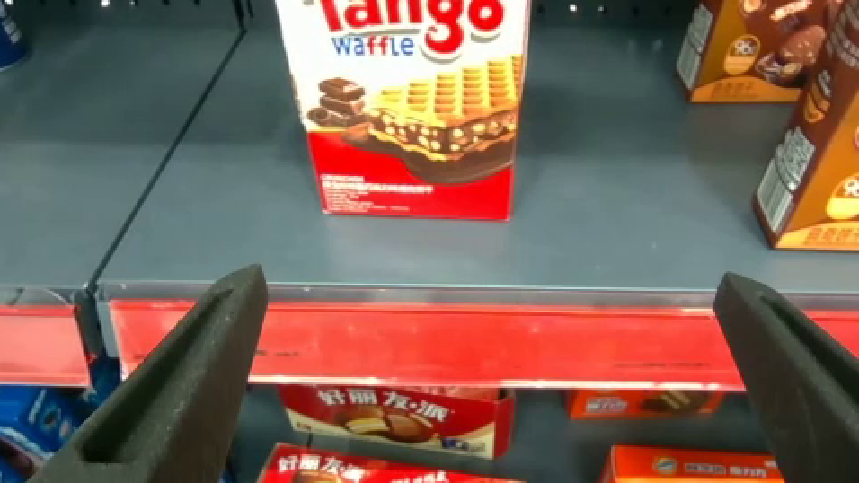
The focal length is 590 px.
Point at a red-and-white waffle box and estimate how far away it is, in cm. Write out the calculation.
Pixel: (453, 421)
Opposite edges: (289, 419), (512, 423)
Size in the image = √((512 - 289)² + (423 - 419)²) = 223 px
Real size ≈ 26.7 cm
Depth = focal length · real size / size in the image = 590 · 26.7 / 223 = 70.6 cm
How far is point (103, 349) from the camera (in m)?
0.290
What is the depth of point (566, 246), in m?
0.316
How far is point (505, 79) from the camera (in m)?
0.279
